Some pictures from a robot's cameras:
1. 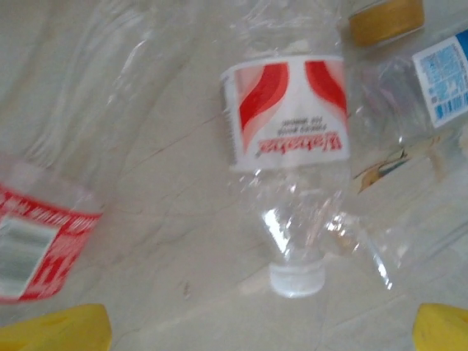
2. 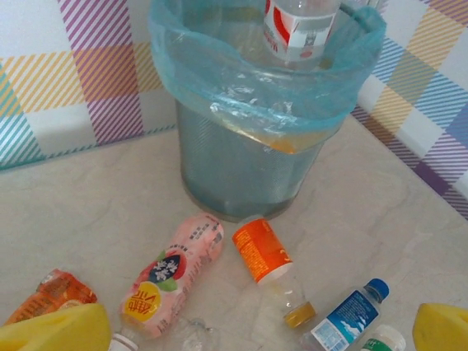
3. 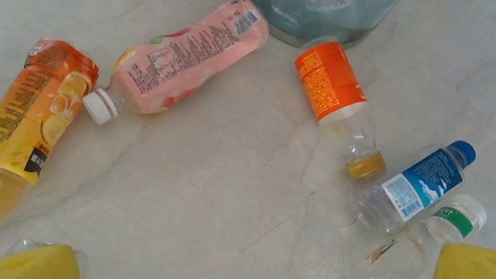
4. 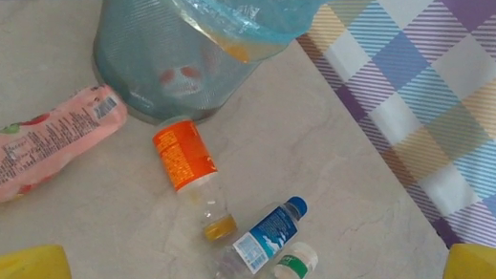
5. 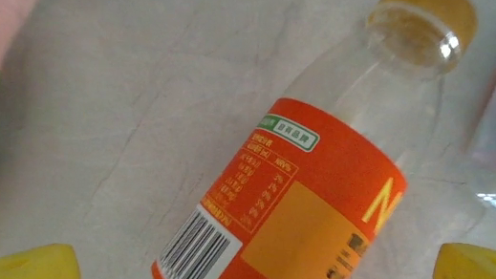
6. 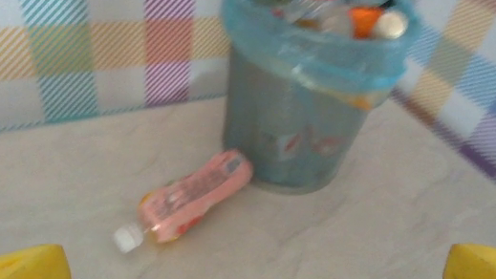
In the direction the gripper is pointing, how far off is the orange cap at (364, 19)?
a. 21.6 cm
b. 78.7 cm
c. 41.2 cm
c.

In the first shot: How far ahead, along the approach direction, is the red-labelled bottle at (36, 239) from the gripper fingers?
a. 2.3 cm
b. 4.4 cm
b.

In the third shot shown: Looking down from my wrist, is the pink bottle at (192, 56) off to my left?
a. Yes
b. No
a.

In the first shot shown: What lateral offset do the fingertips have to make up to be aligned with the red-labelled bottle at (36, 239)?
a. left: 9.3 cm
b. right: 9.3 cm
a.

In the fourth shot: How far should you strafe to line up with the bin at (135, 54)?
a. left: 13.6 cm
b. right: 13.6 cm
a.

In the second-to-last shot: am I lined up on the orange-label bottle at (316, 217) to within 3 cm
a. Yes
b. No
a.

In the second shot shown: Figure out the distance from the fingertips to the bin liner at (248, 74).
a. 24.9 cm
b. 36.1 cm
a.

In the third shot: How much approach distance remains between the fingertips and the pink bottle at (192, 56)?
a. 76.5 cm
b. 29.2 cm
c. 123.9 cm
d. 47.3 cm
b.

